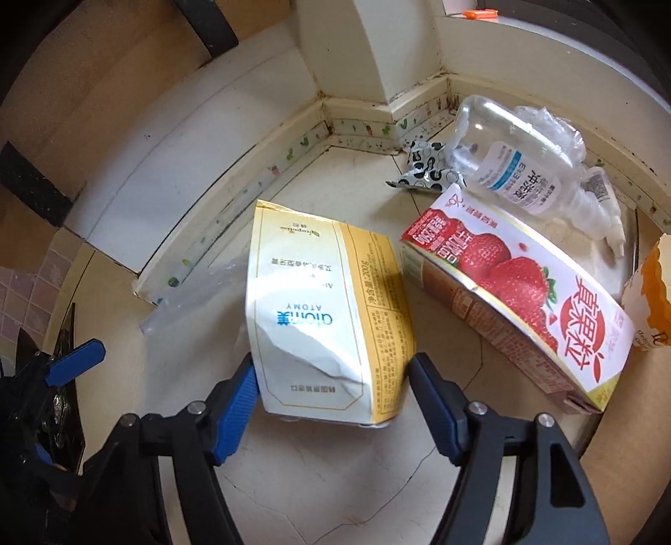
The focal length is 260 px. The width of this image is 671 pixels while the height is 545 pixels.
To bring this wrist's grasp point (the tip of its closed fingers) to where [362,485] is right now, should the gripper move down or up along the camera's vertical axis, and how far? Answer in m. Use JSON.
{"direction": "down", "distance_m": 0.071}

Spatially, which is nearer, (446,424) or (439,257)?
(446,424)

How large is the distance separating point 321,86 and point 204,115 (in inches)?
4.89

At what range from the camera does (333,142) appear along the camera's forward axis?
0.233 m

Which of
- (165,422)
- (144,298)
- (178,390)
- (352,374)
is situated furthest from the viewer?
(144,298)

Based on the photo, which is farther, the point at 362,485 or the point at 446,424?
the point at 362,485

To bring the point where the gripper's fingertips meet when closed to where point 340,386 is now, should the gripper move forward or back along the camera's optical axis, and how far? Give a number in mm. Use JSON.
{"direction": "back", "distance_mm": 34}

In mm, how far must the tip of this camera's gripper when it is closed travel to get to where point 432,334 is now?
53

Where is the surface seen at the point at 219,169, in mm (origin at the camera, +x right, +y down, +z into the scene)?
(-109, -109, 201)

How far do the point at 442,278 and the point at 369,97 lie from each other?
18.1 centimetres

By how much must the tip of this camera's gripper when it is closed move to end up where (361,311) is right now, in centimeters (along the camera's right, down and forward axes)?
(0.9, -2.6, -1.7)

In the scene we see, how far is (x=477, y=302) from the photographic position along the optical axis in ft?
0.334

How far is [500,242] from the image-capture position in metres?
0.103

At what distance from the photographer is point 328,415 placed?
0.096 m

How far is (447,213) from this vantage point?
0.118 metres

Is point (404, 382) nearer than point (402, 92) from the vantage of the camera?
Yes

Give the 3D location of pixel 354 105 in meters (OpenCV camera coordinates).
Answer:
(0.016, -0.169, 0.193)

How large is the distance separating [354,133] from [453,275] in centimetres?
19.0

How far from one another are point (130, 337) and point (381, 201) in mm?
309

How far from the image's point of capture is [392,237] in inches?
6.57

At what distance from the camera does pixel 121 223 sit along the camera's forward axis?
15.7cm

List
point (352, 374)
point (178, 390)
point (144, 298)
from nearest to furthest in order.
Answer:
1. point (352, 374)
2. point (178, 390)
3. point (144, 298)

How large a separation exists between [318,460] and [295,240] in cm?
12.2

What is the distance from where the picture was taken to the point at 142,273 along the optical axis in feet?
0.633

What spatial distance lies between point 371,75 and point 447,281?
180mm

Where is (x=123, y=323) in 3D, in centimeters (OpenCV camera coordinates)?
(-27.9, 4.5, 24.6)

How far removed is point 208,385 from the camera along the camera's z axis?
0.544ft
